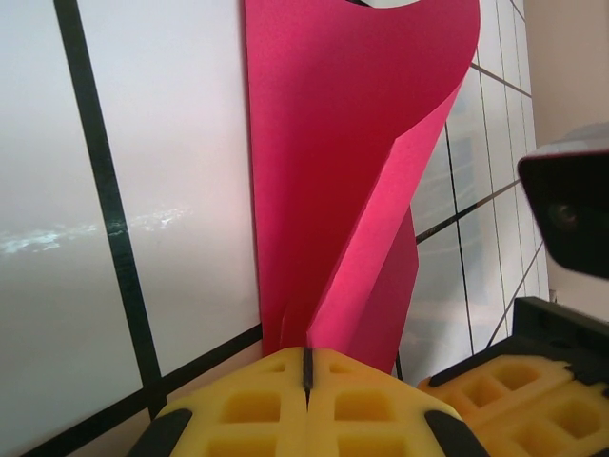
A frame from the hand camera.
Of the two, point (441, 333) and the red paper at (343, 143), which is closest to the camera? The red paper at (343, 143) is the nearer one.
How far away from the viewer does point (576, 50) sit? 51.9 centimeters or so.
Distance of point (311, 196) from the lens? Estimated at 10.5 centimeters.
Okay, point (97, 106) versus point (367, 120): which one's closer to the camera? It's point (97, 106).
